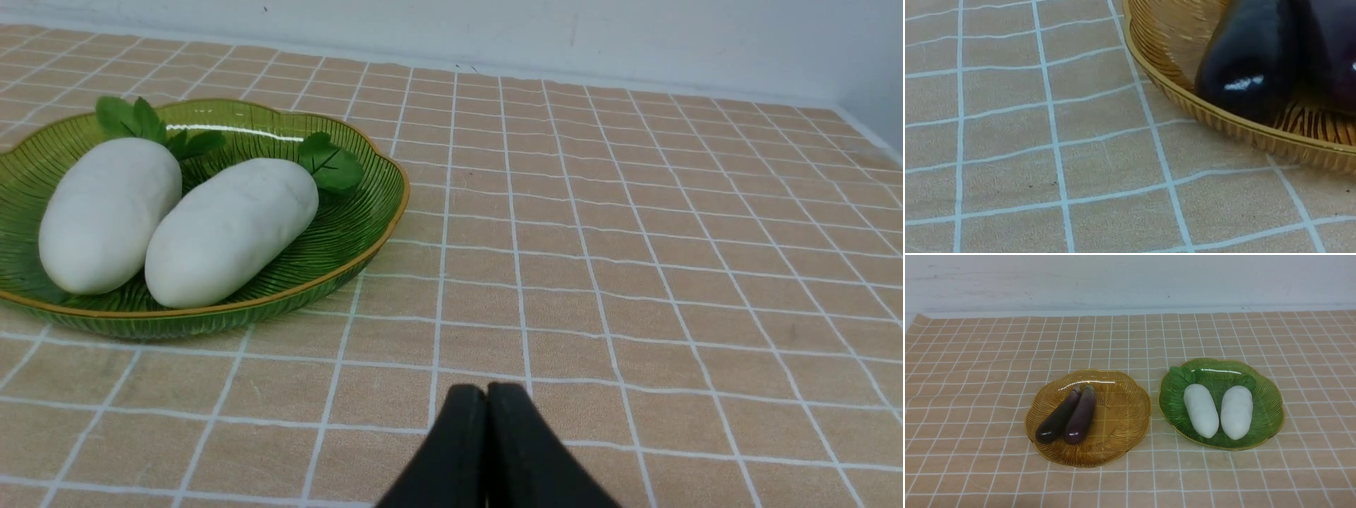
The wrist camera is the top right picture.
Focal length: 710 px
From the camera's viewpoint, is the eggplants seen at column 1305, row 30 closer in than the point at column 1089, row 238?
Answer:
No
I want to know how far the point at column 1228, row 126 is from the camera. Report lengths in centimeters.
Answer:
The camera is 30.1 cm from the point at column 1228, row 126.
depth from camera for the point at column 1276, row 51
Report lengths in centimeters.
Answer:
It's roughly 31.8 cm from the lens.
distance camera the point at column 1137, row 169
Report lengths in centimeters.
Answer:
32.1 cm from the camera.
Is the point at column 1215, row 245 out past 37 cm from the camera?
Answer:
No
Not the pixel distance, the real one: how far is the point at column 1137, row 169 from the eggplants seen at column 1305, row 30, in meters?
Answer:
I'd say 0.101 m.
